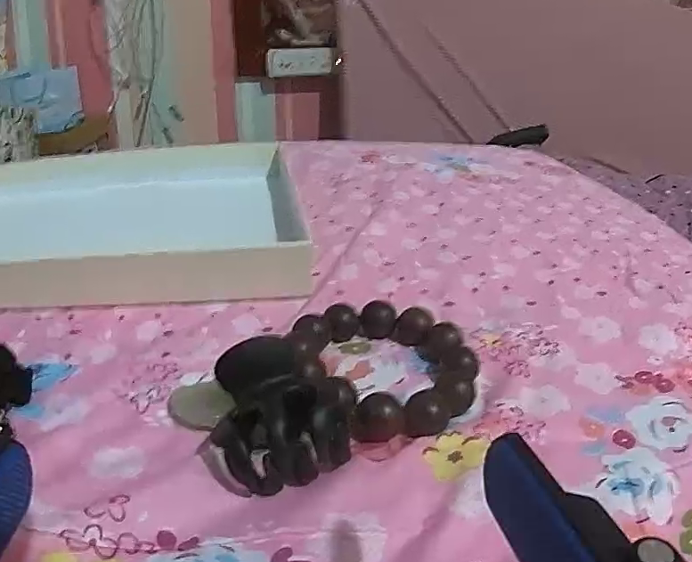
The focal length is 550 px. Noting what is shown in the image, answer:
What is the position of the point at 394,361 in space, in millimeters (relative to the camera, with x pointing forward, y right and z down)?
(259, 23, 38)

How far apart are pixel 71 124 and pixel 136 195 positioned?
676 millimetres

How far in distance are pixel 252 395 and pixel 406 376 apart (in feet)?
0.269

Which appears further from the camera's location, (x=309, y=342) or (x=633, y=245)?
(x=633, y=245)

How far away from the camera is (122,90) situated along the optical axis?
1.101 m

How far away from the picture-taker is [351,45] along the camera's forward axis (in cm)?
105.1

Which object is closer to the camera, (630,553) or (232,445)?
(630,553)

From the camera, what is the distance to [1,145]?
0.771m

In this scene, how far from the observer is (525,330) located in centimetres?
28.0

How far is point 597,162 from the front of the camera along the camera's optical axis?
3.971 ft

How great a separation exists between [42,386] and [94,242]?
0.180 metres

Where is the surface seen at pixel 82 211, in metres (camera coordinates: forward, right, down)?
(0.429, -0.223, -0.060)

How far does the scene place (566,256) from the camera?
359 millimetres

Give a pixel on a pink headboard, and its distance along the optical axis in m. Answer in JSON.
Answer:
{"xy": [592, 67], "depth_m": 1.138}

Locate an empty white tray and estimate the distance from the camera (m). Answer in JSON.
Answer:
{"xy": [74, 289], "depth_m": 0.280}

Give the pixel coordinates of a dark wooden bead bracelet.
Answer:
[394, 361]

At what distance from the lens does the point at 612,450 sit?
7.95 inches

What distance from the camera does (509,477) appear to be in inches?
3.96

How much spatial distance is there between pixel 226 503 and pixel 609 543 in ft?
0.452

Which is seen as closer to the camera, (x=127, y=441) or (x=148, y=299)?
(x=127, y=441)
